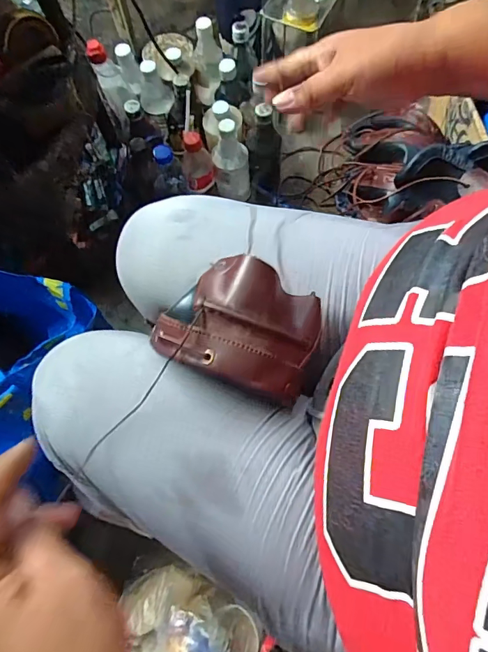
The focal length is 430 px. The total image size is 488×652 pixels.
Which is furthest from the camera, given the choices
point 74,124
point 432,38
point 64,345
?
point 74,124

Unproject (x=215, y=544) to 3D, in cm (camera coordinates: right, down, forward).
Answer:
(-1.9, 14.4, 28.3)

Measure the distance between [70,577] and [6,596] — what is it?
0.025 metres

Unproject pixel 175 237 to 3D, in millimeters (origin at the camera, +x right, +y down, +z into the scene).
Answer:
(-58, -75, 364)

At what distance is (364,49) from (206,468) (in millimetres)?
324

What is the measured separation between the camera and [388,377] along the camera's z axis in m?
0.205

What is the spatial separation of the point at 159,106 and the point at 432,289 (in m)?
0.780

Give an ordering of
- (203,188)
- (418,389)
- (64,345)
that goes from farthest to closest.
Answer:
(203,188) > (64,345) > (418,389)

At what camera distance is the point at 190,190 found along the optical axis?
0.785 meters

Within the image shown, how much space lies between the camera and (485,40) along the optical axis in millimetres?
294

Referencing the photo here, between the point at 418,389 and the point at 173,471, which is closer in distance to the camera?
the point at 418,389

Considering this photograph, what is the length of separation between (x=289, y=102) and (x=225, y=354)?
219mm

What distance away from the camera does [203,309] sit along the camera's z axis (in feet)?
0.928

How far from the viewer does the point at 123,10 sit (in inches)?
37.04

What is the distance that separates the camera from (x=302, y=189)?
2.909 ft

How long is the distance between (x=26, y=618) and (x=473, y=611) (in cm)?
16.0

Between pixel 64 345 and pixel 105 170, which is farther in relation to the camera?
pixel 105 170

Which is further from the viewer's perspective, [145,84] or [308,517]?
[145,84]

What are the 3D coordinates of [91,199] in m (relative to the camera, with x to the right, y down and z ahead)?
(-0.286, -0.237, 0.801)

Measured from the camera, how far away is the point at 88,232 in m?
0.809

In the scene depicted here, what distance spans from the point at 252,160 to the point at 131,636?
782mm

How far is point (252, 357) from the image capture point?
27.7 centimetres

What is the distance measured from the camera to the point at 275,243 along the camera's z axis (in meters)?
0.356
